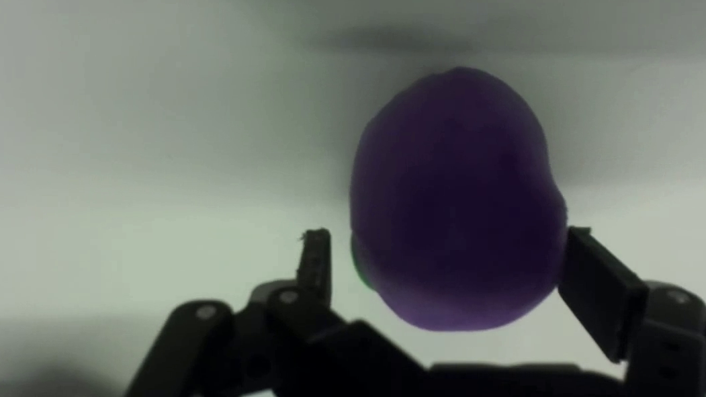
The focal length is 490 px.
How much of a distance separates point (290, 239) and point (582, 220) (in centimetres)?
11.7

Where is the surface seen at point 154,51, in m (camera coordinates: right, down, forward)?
(-0.076, -0.056, 0.187)

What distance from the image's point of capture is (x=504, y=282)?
0.422ft

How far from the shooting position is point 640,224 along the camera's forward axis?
190mm

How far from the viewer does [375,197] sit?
135mm

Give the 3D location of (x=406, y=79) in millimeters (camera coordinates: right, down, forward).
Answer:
(20, -44, 182)

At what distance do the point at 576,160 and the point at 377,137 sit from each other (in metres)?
0.087

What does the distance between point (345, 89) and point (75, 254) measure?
0.466ft

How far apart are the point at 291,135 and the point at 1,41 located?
11.9 cm

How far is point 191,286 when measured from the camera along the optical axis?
0.219 meters

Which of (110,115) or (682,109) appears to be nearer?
(682,109)

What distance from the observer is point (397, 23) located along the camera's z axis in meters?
0.176

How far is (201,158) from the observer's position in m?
0.199

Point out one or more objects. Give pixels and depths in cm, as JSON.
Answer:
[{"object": "purple plush toy", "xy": [455, 191], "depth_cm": 12.5}]

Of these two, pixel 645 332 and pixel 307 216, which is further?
pixel 307 216

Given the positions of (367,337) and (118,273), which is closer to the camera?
(367,337)

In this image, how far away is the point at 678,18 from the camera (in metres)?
0.167

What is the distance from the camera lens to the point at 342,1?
175 millimetres
